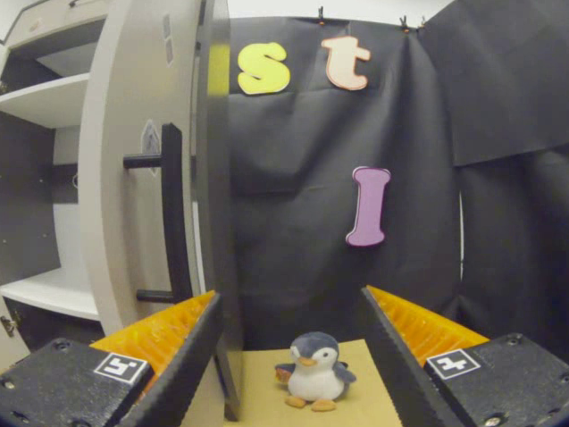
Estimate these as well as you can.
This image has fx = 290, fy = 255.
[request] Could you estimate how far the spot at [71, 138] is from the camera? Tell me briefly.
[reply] The camera depth at the spot at [71, 138] is 23.1 inches.
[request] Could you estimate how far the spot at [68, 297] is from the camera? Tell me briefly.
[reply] The camera depth at the spot at [68, 297] is 17.6 inches.
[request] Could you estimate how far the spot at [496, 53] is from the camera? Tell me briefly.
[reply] The camera depth at the spot at [496, 53] is 22.4 inches.
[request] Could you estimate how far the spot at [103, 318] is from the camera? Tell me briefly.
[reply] The camera depth at the spot at [103, 318] is 5.1 inches.
